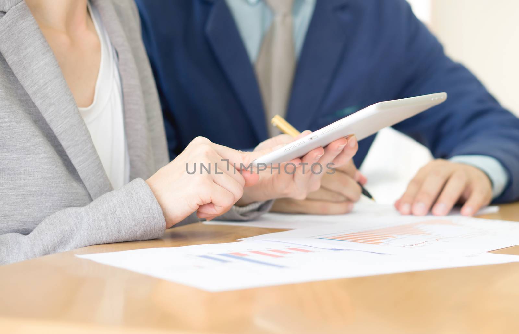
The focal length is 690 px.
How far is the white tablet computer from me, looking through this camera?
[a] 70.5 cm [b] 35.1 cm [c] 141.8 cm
[a]
